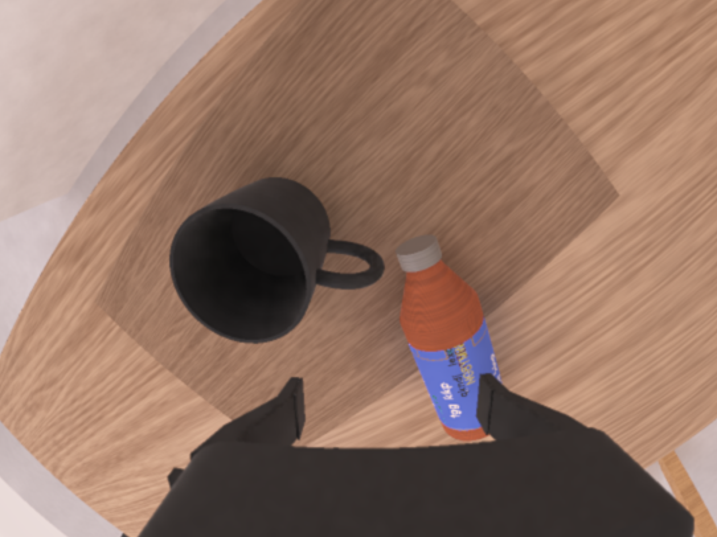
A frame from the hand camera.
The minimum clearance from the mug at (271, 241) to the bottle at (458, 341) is 10 mm.
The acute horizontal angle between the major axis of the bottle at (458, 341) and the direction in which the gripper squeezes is 69 degrees.
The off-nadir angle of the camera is 25 degrees.
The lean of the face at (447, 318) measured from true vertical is 60 degrees.
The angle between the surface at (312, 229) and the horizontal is 88 degrees.
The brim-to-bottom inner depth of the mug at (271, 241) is 88 mm.
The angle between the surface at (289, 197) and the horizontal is 87 degrees.
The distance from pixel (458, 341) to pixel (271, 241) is 162 mm.
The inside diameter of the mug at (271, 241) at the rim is 87 mm.
